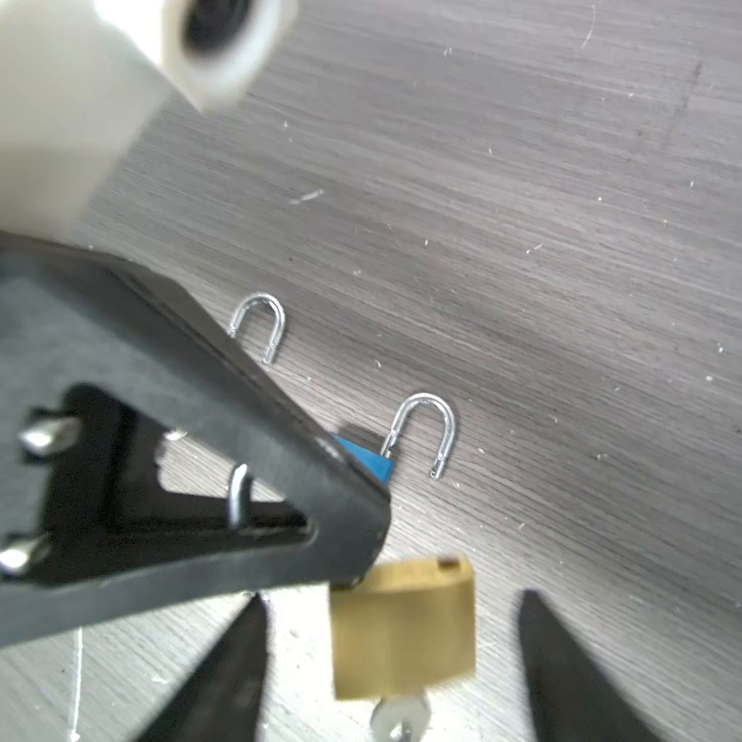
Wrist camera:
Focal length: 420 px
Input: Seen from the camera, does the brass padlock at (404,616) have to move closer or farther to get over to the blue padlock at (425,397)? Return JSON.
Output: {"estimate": "farther"}
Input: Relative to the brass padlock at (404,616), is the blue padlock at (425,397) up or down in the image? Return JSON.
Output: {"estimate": "up"}
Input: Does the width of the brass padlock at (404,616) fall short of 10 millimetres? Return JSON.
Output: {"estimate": false}
